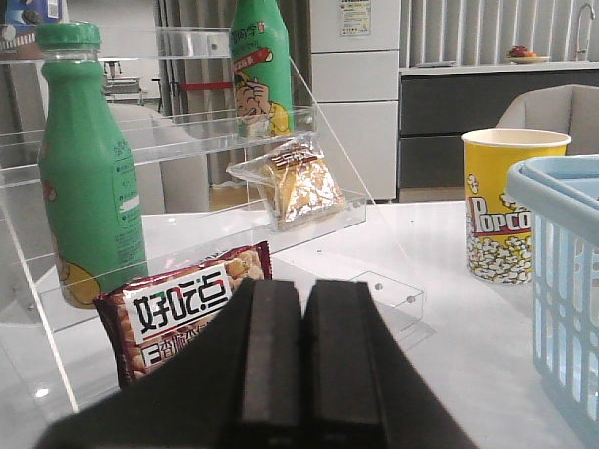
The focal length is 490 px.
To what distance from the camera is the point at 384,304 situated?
57.1 cm

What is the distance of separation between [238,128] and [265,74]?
7.4 centimetres

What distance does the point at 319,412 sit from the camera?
72mm

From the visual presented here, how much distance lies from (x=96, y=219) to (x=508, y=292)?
0.465m

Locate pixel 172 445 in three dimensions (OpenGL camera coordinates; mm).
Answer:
(-16, -27, -62)

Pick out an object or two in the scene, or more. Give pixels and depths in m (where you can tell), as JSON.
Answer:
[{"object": "bread", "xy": [297, 190], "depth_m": 0.502}, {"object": "clear shelf", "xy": [184, 127]}]

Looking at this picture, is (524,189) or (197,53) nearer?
(524,189)

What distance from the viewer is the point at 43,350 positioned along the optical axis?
0.510m

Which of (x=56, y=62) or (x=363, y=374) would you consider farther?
(x=56, y=62)

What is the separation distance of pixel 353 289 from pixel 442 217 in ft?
2.573

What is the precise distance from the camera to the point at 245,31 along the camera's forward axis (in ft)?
1.686

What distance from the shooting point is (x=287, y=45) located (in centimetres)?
53.7

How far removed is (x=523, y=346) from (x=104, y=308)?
1.261 ft

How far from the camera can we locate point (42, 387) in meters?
0.454

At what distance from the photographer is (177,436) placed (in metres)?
0.064

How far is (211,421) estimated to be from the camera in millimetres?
68

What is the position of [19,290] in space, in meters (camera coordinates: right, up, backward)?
(-0.212, -0.050, -0.378)

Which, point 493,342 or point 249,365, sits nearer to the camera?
point 249,365
